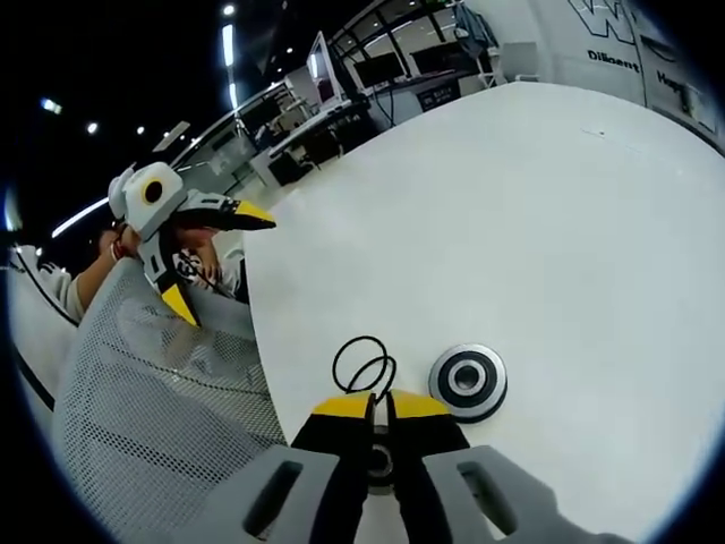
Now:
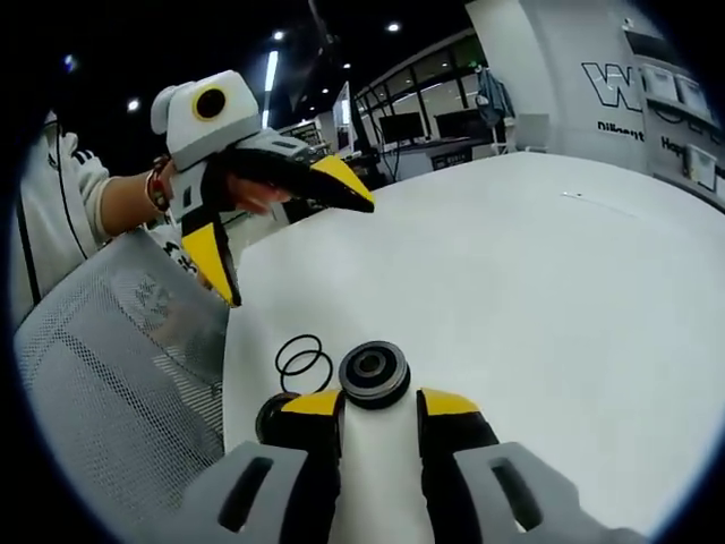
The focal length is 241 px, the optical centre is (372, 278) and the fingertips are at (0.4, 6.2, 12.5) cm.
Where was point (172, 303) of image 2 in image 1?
[179, 327]
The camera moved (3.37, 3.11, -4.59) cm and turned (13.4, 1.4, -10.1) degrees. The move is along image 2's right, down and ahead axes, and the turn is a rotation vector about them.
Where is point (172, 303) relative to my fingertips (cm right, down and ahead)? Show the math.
Match in image 1: (179, 327)
Lens distortion: noticeable, but triangulation still works here
With the camera's turn undone = (179, 327) rotated by (-13.4, -1.4, 10.1) degrees = (145, 352)
Shift in y = 352 - 303 = 49 px
Pixels from centre = 352 - 278 = 74 px
Depth = (focal length * move down - pixels from centre * move ahead) / shift = (241 * 3.11 - 74 * (-4.59)) / 49 = (749.51 - (-339.66)) / 49 = 1089.17 / 49 = 22.2 cm
Right of the camera ~ -24.9 cm
Down from the camera ~ 3.1 cm
Offset = (right, down, depth) - fingertips = (-24.9, 3.1, 22.2) - (0.4, 6.2, 12.5) = (-25.3, -3.1, 9.7) cm
Is that point where the fingertips would close? no
